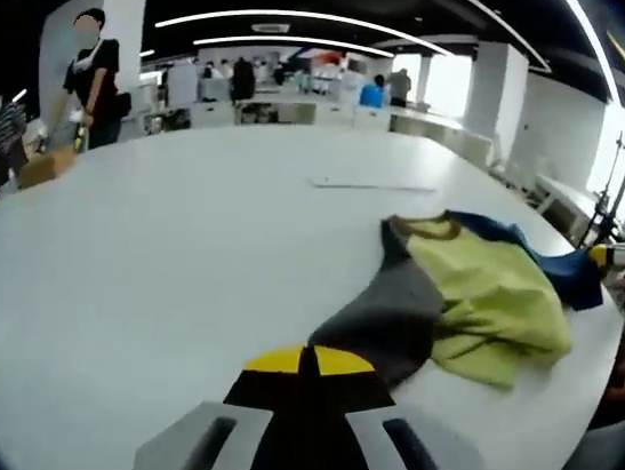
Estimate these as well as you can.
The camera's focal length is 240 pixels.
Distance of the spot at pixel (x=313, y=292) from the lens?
9.5 inches.
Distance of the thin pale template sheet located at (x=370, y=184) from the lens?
18.7 inches.
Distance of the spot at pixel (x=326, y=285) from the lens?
9.9 inches.
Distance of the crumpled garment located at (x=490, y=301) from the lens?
8.0 inches.
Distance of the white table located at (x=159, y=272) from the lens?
9.4 inches.
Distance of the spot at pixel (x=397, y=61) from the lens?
188.1 inches.
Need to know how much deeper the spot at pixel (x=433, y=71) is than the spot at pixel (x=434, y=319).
152.3 inches.
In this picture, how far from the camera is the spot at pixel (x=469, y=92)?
122.8 inches.
